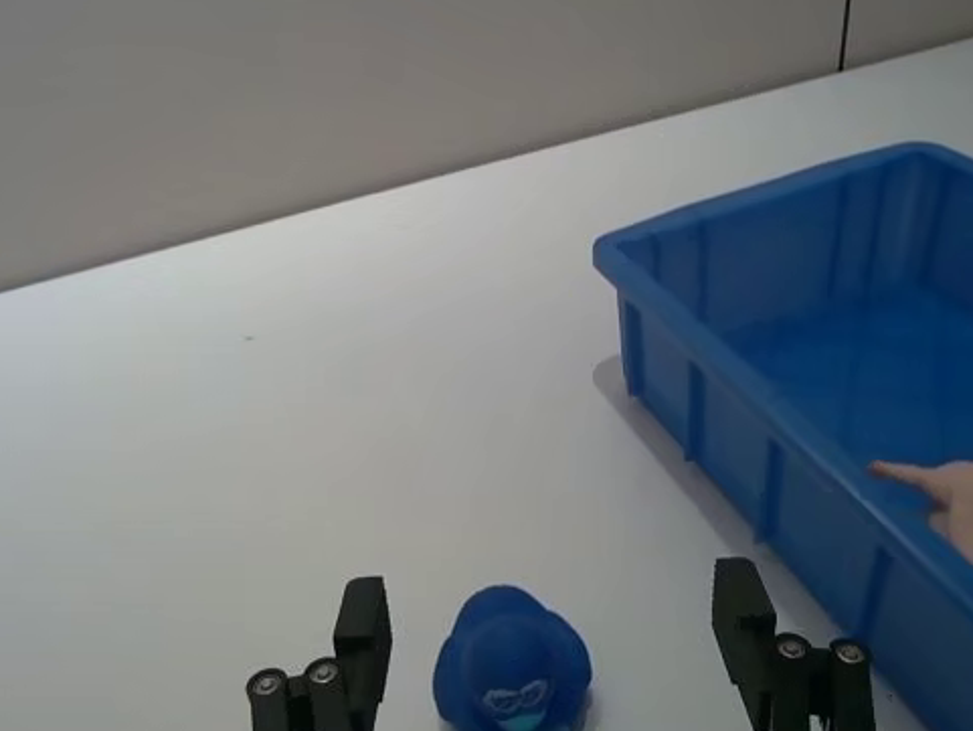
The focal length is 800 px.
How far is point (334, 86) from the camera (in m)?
0.529
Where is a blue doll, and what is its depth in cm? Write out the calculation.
Position in the image: (510, 683)
Edge pixels: (444, 644), (581, 713)
Size in the image = sqrt((581 - 444)^2 + (713 - 644)^2) = 153 px
Real size ≈ 4.4 cm
Distance from the camera = focal length * real size / size in the image = 800 * 4.4 / 153 = 23.0 cm
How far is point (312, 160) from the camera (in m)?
0.550
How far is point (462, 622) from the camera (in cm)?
24.8
